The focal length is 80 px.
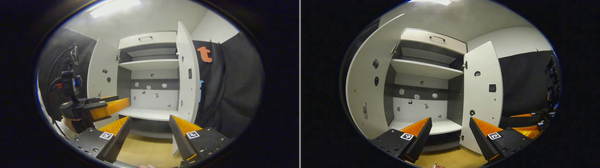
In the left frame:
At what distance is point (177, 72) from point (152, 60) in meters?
0.31

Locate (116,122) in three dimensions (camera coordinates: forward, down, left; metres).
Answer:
(0.111, 0.075, 0.060)

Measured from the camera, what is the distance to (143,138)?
633 millimetres

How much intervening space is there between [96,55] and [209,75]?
3.504ft

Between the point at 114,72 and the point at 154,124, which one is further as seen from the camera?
the point at 154,124

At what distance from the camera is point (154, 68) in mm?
726

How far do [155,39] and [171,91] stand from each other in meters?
0.57

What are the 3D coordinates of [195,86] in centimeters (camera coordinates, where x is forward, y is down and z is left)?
(19.4, 0.3, -13.7)

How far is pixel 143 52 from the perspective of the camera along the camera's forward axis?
679 millimetres

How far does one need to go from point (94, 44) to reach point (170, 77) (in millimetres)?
1127

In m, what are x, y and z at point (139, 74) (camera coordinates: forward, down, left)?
(0.832, -0.152, 0.124)

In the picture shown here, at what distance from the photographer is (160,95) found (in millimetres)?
768

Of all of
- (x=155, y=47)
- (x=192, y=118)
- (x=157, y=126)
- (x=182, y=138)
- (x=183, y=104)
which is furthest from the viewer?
(x=157, y=126)

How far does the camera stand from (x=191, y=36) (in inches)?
47.69

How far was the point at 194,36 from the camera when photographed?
1102mm

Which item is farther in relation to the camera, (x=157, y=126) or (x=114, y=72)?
(x=157, y=126)

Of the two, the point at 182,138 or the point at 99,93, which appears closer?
the point at 182,138

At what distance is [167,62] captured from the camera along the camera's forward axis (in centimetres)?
50.4

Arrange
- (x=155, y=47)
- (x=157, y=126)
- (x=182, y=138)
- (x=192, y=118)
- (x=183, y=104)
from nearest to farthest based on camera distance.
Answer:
(x=182, y=138) → (x=192, y=118) → (x=183, y=104) → (x=155, y=47) → (x=157, y=126)

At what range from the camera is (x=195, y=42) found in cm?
67.0

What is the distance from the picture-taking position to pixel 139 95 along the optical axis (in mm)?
838

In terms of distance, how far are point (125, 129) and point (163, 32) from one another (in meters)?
0.67

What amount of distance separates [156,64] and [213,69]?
68.8 centimetres
